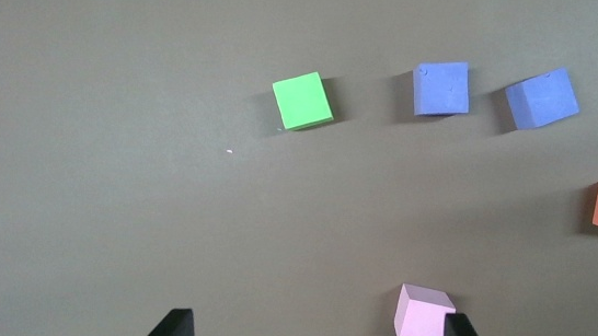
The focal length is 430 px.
When adding a border on one side to centre the purple block near (441, 84), which side is left without a border, right or left?
Answer: left
To drag the pink block near (422, 309) away from the green block near (300, 95), should I pull it leftward in the picture?
Answer: no
If the green block near (300, 95) had been mistakenly moved to exactly where the purple block near (441, 84) is, which way would it need to go back in the image, right or left?
Answer: left
